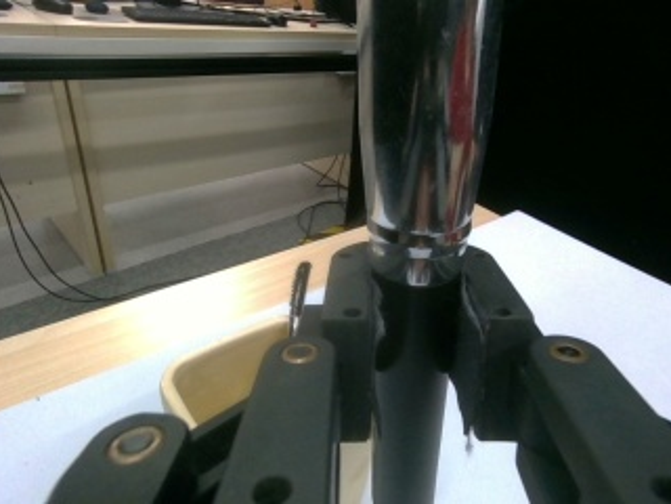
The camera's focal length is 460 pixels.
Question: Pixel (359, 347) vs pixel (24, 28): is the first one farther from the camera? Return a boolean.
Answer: False

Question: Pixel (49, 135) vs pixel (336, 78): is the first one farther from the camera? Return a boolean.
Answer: False

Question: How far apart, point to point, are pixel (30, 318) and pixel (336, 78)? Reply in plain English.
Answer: My estimate is 1.28 m.

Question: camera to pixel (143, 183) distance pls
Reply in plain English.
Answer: Looks like 1.45 m.

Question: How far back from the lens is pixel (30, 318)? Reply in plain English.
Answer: Close to 1.35 m.

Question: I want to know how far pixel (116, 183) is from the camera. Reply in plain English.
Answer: It's roughly 1.40 m from the lens.

